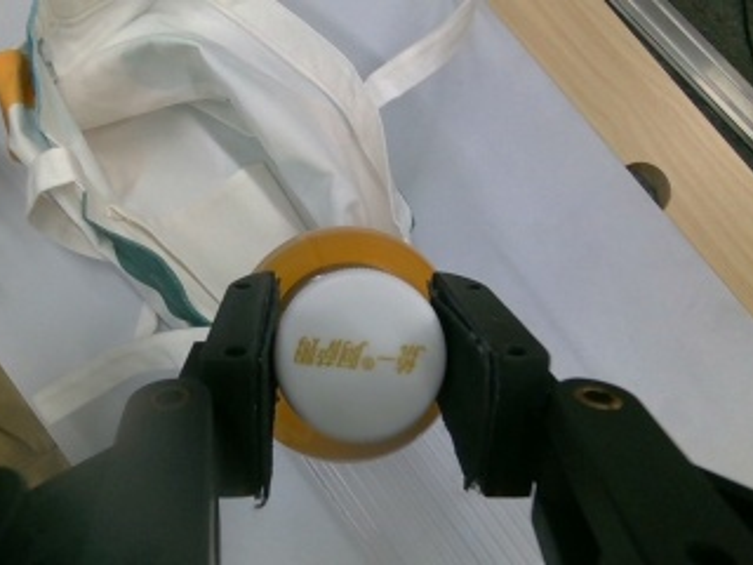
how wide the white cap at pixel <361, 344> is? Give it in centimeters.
2.9cm
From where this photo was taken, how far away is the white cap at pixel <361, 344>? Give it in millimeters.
87mm
